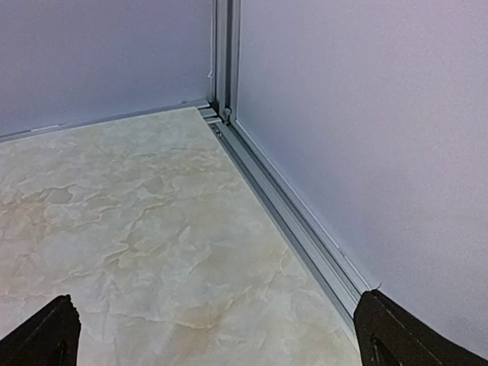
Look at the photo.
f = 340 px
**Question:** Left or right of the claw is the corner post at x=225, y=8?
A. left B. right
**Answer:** B.

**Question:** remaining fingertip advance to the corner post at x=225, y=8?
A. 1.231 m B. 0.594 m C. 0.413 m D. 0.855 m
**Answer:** C.

